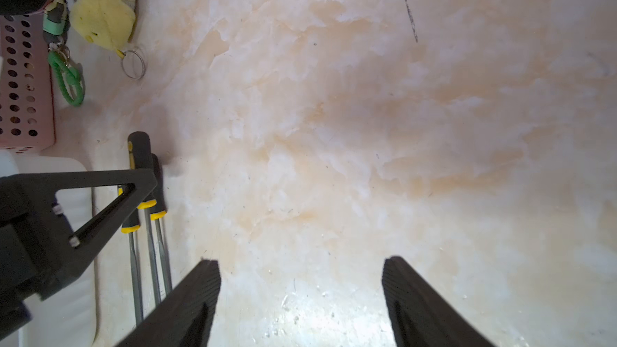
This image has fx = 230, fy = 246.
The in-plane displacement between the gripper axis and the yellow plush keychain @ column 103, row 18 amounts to 19.6 cm left and 8.9 cm up.
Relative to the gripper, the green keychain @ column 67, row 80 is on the left.
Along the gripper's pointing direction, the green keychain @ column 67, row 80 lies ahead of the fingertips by 24.7 cm.
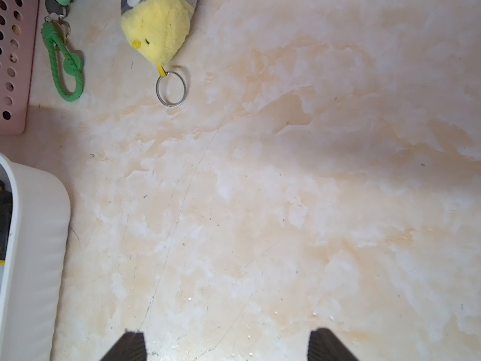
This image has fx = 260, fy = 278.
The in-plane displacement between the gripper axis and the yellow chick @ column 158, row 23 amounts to 5.3 cm left and 11.3 cm up.
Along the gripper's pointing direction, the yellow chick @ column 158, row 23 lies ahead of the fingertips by 18.7 cm.
